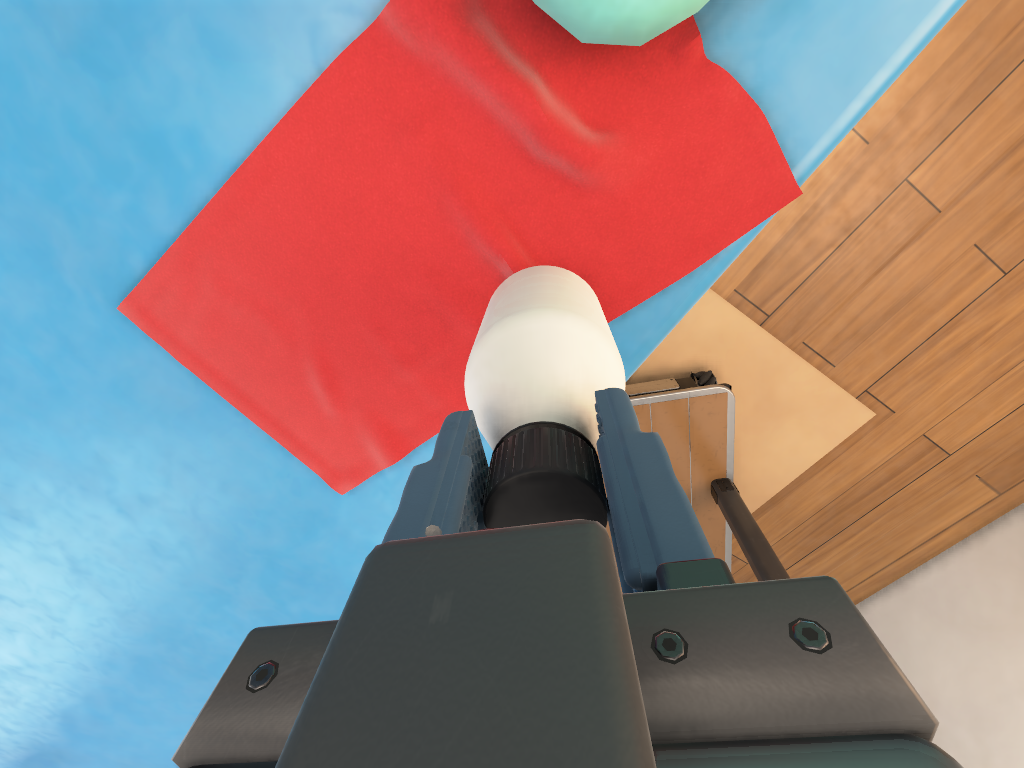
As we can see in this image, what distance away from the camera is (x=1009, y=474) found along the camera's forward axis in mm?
1256

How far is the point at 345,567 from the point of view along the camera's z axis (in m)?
0.52

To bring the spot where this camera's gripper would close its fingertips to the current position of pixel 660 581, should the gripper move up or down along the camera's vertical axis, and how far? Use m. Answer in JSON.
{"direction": "down", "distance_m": 0.018}

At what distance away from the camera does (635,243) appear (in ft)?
1.09

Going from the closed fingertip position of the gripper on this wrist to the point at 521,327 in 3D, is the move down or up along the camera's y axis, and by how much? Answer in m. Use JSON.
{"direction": "up", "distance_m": 0.041}

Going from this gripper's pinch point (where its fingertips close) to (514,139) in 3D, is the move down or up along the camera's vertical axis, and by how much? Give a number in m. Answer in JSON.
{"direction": "up", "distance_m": 0.186}

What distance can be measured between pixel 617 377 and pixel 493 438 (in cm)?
6.1

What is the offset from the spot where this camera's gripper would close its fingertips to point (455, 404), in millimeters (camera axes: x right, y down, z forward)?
(-62, 1, 247)

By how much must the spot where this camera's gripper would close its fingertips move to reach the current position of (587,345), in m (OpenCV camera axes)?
(0.021, -0.033, 0.023)

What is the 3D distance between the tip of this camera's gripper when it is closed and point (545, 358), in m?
0.03

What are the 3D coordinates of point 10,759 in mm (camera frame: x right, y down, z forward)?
(-907, 679, 794)

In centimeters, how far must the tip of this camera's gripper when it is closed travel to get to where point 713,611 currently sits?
9.8

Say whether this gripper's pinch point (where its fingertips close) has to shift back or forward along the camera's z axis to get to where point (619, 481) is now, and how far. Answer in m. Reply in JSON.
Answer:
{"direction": "back", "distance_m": 0.052}

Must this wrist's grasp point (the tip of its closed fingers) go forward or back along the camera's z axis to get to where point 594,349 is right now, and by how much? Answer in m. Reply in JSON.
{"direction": "forward", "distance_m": 0.024}

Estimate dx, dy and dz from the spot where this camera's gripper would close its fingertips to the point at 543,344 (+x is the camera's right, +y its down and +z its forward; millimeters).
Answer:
(3, -33, 18)

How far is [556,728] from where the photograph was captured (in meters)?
0.03

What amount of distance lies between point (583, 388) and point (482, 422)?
4.4cm

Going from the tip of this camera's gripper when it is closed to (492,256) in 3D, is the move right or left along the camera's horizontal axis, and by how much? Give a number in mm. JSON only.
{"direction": "left", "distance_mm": 25}

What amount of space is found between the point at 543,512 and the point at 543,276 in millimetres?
150

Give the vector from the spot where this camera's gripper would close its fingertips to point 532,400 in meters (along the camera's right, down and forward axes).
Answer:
(-0.002, -0.012, 0.001)
